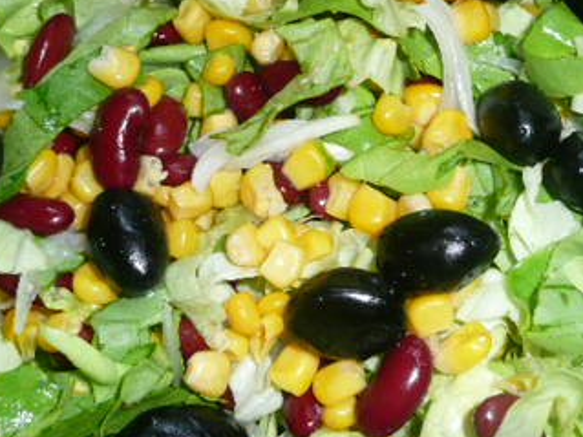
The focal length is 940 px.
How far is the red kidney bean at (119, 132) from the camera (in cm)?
19.4
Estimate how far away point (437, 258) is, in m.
0.190
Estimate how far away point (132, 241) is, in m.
0.195
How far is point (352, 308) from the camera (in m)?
0.179
